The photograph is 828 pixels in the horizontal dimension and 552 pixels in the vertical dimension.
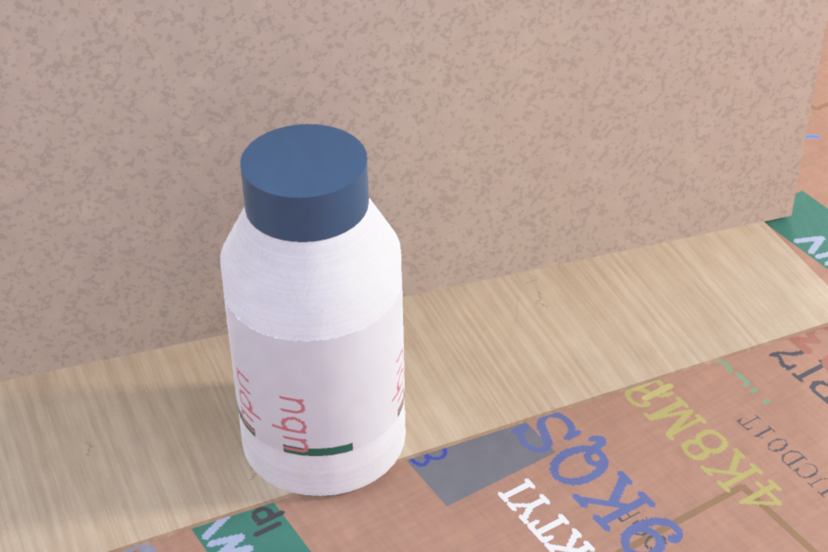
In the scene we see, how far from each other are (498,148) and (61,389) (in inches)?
5.60

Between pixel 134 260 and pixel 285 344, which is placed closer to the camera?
pixel 285 344

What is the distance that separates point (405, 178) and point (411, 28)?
4.9cm

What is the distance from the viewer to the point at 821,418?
424 millimetres

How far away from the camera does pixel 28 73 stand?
381mm

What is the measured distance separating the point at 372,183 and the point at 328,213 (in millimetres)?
81

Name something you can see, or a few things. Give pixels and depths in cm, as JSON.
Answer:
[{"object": "bottle", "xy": [314, 315], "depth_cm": 36.3}]

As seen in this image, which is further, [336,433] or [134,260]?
[134,260]

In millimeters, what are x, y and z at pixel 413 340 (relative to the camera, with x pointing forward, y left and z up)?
(449, 0, -19)

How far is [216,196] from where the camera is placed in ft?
1.380

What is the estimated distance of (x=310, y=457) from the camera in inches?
15.49

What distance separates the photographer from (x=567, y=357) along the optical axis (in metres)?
0.442

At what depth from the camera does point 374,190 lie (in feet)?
1.429

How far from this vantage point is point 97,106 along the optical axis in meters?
0.392

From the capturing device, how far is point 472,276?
46.7 centimetres

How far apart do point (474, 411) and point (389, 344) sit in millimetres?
53

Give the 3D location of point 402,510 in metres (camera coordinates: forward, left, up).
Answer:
(0.400, 0.003, -0.061)

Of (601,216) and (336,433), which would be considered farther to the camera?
(601,216)
